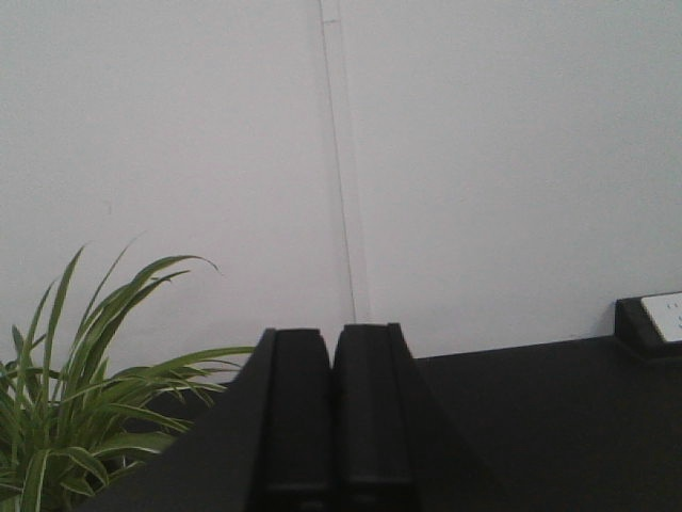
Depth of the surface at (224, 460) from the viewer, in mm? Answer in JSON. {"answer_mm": 73}
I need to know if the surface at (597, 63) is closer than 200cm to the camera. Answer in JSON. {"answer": true}
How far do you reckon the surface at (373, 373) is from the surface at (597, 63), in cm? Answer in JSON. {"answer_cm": 83.5}
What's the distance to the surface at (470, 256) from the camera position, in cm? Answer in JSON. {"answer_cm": 85.7}
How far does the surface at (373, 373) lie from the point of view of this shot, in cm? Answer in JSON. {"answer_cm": 9.7}
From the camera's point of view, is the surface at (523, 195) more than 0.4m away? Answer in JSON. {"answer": true}
